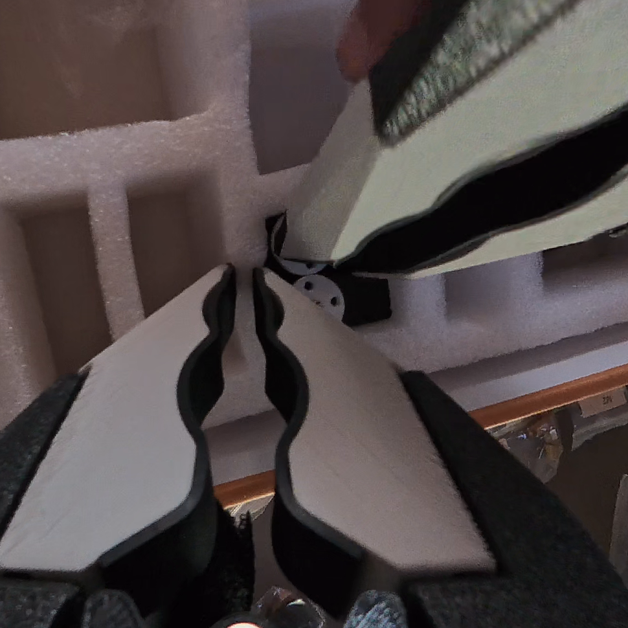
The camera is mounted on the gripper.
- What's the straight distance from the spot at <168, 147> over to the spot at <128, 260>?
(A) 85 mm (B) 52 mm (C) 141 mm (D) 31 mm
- D
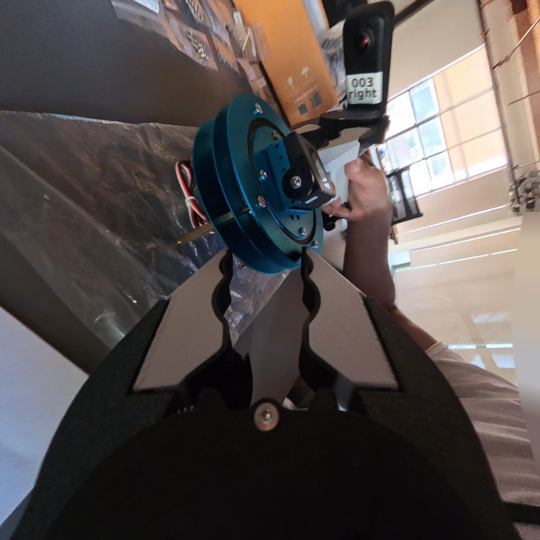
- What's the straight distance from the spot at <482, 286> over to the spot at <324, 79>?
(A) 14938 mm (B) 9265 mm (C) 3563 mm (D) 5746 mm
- C
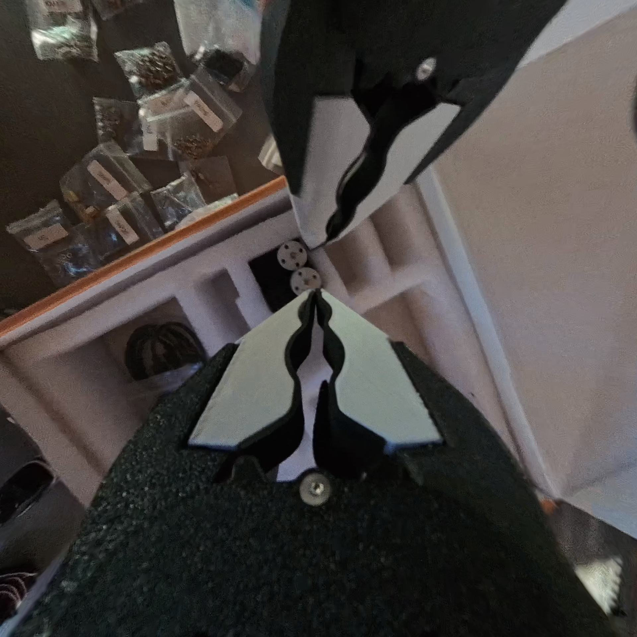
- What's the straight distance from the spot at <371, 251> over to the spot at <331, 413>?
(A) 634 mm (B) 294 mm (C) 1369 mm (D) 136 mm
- D
